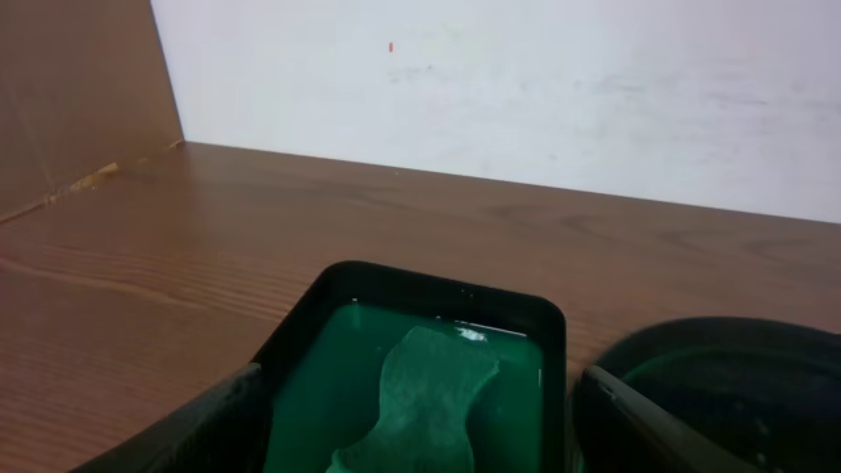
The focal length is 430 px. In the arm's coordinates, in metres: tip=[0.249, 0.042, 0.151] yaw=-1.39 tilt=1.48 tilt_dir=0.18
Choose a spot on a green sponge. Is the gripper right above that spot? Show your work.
Green sponge: at (439, 369)
Going straight down, the gripper lands: below the image
Offset right in the image ≈ 0.018 m
Offset up in the image ≈ 0.126 m
Image right, in the arm's axes = (cos(yaw), sin(yaw)) = (cos(-1.39), sin(-1.39)) = (0.180, -0.984)
Image up, in the arm's axes = (-sin(yaw), cos(yaw)) = (0.984, 0.180)
Move = offset right × image right + offset up × image up = 0.018 × (0.180, -0.984) + 0.126 × (0.984, 0.180) = (0.127, 0.005) m
New position = tip + move = (0.249, 0.042) + (0.127, 0.005) = (0.376, 0.047) m
Distance to move = √(0.127² + 0.005²) = 0.127 m
Lined up (within 0.02 m)? 0.127 ≥ 0.02, so no
